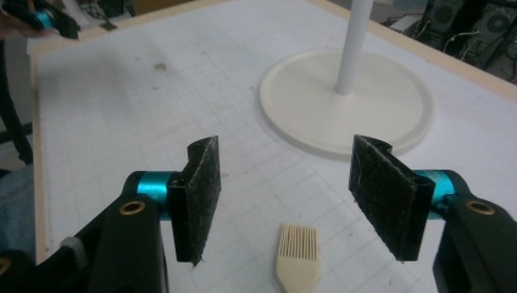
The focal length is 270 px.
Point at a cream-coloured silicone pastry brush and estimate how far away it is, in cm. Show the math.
Pixel: (299, 258)
Edge pixels: (277, 258), (318, 258)
Apparent size = 318 - 277 = 41 px
Actual size ≈ 3.1 cm
Depth = focal length * actual size / apparent size = 270 * 3.1 / 41 = 20.4 cm
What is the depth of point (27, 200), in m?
0.34
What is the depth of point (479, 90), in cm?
33.3
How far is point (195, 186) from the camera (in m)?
0.08
